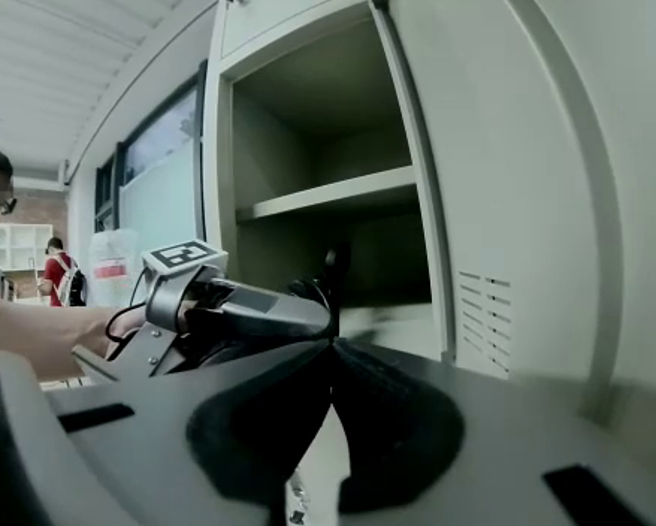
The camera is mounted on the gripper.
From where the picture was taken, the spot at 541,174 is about 2.4 inches away.
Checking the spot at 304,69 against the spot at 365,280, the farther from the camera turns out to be the spot at 365,280.
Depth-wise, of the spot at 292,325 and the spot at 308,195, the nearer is the spot at 292,325.
